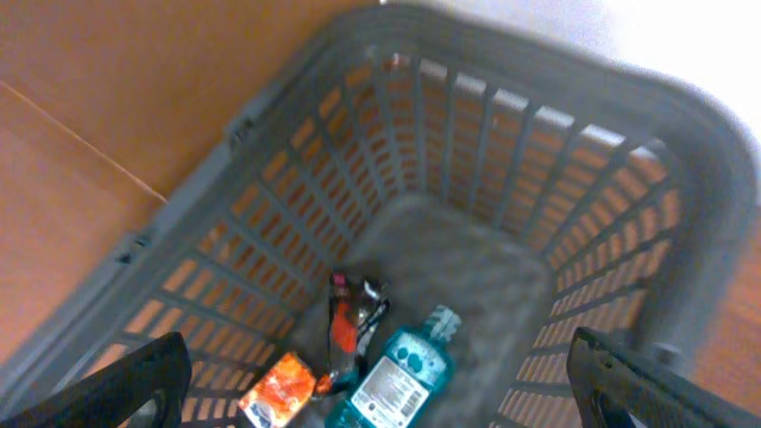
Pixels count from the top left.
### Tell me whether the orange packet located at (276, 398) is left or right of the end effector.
The answer is left.

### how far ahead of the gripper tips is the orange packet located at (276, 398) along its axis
About 0.206 meters along the axis.

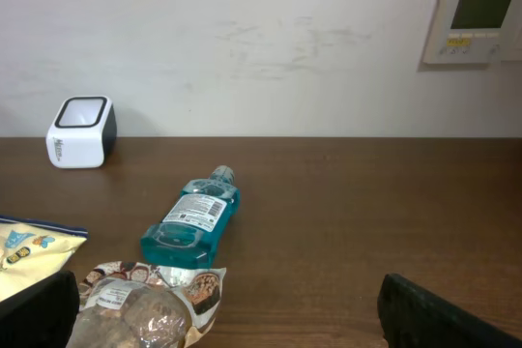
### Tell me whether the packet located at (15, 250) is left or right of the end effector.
The answer is left.

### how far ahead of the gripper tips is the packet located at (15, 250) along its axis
About 0.167 meters along the axis.

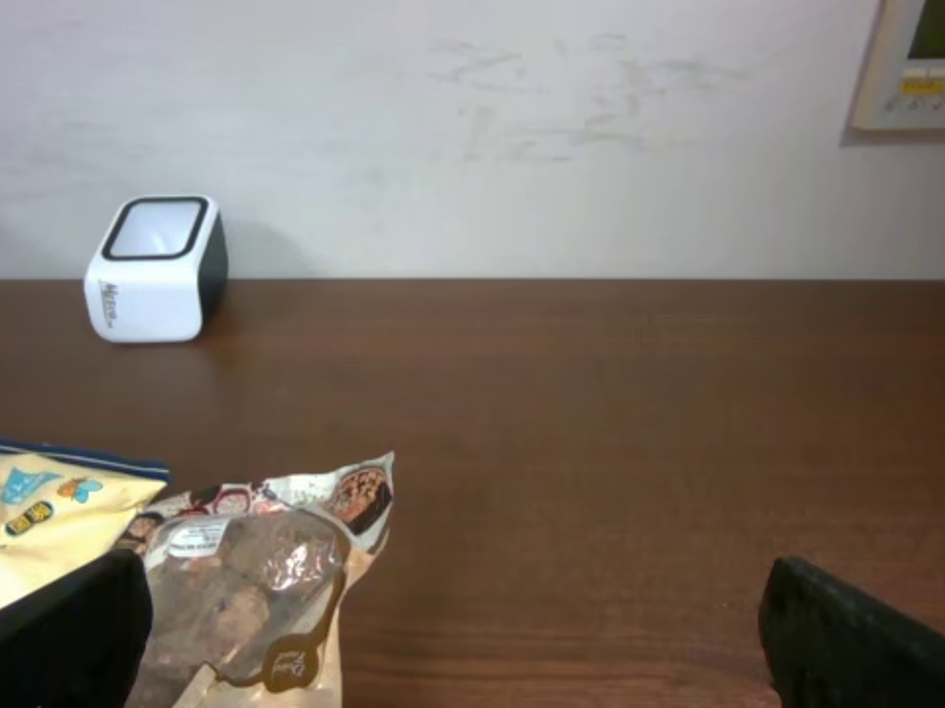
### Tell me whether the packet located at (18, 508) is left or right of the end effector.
The answer is left.

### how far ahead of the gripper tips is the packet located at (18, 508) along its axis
About 0.168 meters along the axis.

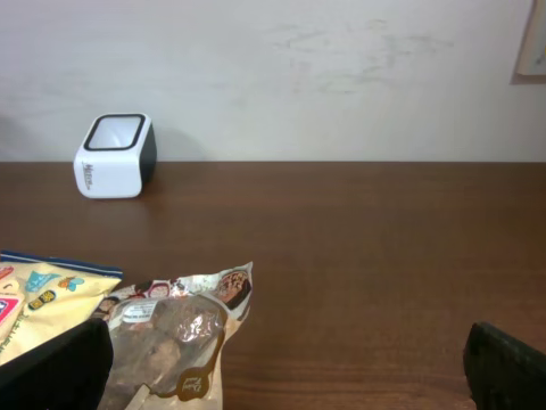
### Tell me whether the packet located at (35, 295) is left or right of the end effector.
The answer is left.

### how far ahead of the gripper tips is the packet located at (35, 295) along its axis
About 0.167 meters along the axis.

